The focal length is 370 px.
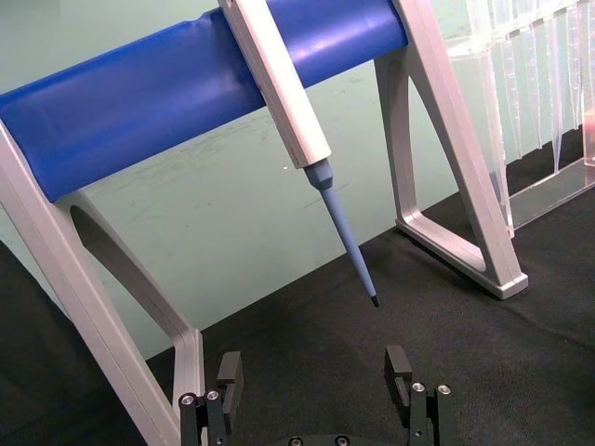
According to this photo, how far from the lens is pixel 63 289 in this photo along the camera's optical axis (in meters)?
0.224

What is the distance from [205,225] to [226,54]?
47.6 cm

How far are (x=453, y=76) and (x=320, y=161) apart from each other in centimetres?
11.8

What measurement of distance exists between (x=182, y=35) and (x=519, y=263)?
1.029 ft

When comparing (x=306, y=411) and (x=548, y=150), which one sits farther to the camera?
(x=548, y=150)

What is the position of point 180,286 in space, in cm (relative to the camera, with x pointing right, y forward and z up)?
(-22.4, 69.2, -13.1)

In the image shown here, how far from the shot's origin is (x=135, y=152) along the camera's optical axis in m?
0.229

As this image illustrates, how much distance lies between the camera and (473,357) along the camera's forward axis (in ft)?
0.850

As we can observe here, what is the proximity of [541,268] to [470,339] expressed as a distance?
3.53 inches

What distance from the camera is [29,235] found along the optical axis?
0.217m

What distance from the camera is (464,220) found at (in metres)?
0.395

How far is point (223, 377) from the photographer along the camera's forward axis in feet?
0.513

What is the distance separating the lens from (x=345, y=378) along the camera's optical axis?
0.284 m

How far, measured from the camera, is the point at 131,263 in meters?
0.312

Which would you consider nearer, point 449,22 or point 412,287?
point 412,287

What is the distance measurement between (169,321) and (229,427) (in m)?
0.252

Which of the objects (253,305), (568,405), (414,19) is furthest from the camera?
(253,305)

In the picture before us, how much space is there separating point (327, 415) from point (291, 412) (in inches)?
1.19

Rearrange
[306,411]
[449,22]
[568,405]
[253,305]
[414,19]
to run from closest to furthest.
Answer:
1. [568,405]
2. [414,19]
3. [306,411]
4. [253,305]
5. [449,22]

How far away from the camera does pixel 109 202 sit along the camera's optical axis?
603mm

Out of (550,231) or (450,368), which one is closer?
(450,368)

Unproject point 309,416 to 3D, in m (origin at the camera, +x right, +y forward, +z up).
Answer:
(0.007, 0.266, -0.146)

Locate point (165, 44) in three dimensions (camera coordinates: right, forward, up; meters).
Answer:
(-0.082, 0.225, 0.107)
